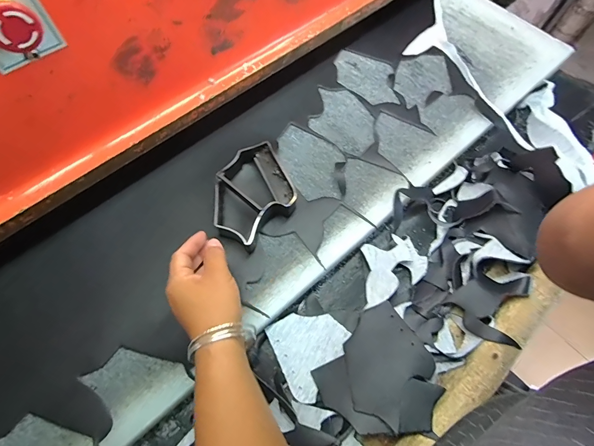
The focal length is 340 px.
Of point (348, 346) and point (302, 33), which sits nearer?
point (348, 346)

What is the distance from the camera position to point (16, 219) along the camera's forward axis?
38.6 cm

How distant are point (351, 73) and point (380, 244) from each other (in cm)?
31.4

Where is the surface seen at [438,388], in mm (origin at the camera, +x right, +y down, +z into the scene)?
(156, 184, 376)

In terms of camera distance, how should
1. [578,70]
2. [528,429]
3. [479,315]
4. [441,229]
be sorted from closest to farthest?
[528,429] < [479,315] < [441,229] < [578,70]

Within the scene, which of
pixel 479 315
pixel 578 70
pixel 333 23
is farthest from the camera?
pixel 578 70

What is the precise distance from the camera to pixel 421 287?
0.458m

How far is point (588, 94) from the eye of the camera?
0.614 meters

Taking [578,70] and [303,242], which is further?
[578,70]

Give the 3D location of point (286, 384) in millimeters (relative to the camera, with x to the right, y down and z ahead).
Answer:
(-12, 191, 402)

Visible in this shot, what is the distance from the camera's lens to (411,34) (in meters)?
0.863

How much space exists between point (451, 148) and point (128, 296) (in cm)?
51.2

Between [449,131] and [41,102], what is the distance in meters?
0.548

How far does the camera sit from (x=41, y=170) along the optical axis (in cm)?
38.7

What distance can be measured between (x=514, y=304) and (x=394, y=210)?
187mm

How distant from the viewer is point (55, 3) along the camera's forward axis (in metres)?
0.293

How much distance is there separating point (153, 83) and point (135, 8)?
0.292ft

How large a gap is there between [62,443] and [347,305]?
1.133ft

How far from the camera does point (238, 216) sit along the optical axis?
473 mm

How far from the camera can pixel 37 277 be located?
427mm

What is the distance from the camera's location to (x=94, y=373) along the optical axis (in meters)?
0.374

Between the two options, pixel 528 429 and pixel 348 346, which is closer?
pixel 528 429

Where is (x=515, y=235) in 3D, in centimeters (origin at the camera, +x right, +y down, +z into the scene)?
(29.9, 1.7, 46.4)
